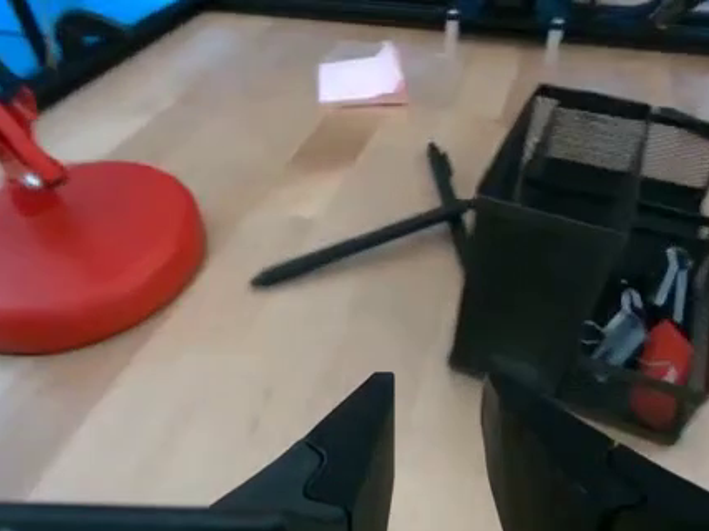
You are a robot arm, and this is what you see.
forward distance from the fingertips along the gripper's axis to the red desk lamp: 180 millimetres.
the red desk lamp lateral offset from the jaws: 170 millimetres left.
